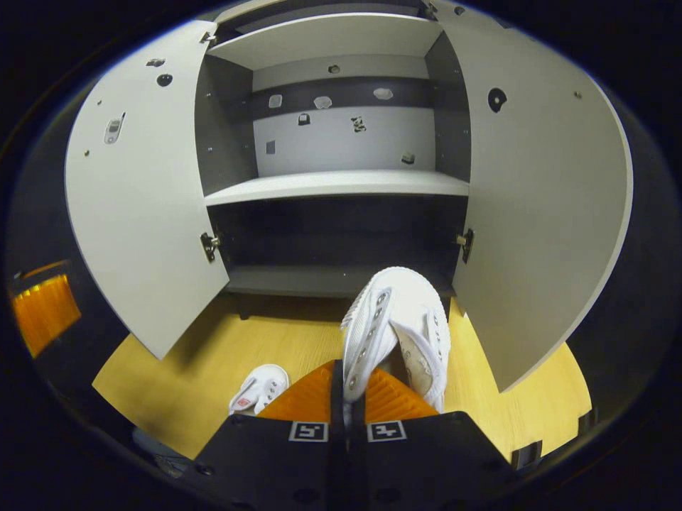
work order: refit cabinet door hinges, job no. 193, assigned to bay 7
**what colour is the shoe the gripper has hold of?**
it's white.

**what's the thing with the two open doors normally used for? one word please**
storage

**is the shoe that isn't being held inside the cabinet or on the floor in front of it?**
it's on the yellowish wood surface in front of the cabinet.

**Looking at this photo, what's the depth of the spot seen at x=209, y=355 in cm? Roughly is fine.**
39cm

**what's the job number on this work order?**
the job number is 193.

